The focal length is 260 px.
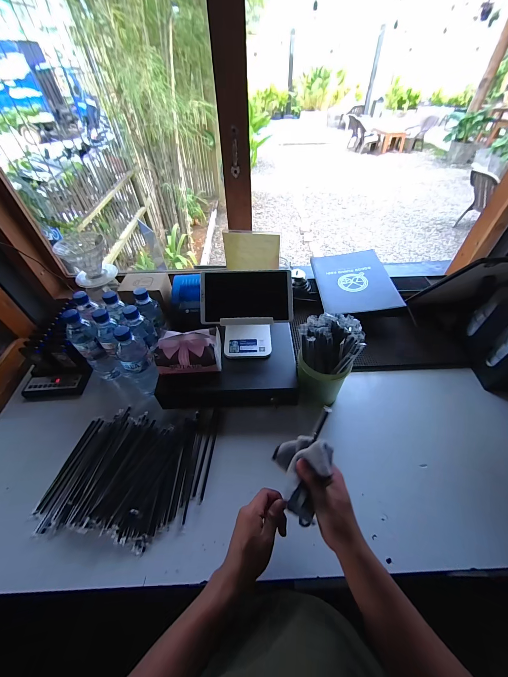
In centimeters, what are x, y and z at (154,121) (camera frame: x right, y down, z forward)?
(-77.7, -170.3, 201.1)

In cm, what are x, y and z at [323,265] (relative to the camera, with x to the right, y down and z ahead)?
(25.2, -26.4, 92.7)

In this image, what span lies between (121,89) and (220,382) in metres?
2.431

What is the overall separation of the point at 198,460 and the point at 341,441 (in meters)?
0.321

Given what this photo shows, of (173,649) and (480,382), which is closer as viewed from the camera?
(173,649)

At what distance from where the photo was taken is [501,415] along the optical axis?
2.016ft

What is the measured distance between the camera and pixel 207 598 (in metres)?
0.355

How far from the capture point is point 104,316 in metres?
0.569

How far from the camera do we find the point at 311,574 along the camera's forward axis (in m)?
0.441

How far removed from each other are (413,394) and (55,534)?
0.837 metres

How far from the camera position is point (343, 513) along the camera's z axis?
0.375 meters

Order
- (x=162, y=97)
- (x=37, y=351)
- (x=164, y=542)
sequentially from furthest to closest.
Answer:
(x=162, y=97) > (x=37, y=351) > (x=164, y=542)

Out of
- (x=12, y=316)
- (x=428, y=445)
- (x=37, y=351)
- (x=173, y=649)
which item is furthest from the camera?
(x=12, y=316)

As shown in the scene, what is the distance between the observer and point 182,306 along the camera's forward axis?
66.3 cm

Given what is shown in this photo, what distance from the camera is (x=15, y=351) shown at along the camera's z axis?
2.253 ft

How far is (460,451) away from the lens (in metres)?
0.568

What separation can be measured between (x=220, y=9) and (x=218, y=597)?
0.970 meters

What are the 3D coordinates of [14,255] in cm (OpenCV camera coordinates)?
(-68.5, -23.9, 73.5)

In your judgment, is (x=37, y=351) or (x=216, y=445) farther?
(x=37, y=351)

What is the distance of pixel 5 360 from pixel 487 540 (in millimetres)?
1139

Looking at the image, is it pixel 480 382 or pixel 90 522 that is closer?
pixel 90 522

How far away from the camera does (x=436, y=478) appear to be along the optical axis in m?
0.534

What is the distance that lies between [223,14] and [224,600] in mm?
968
